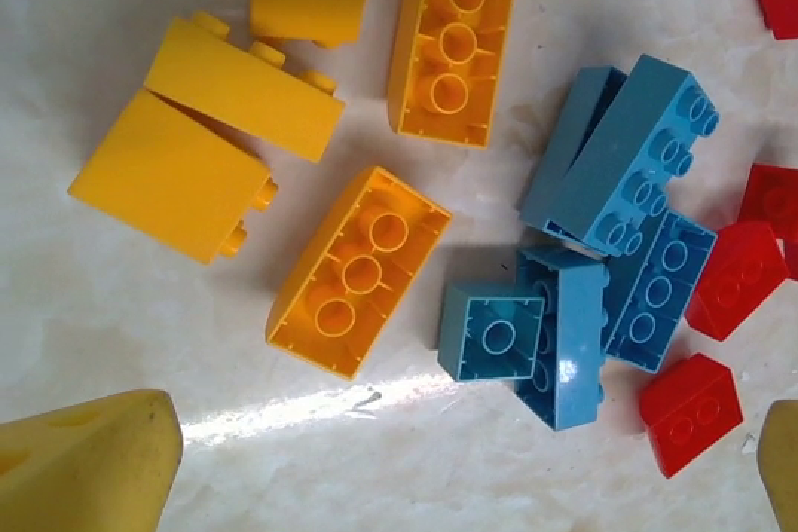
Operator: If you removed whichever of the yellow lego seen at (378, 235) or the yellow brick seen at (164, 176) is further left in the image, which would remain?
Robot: the yellow lego
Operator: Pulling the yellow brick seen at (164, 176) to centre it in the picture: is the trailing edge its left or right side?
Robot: left
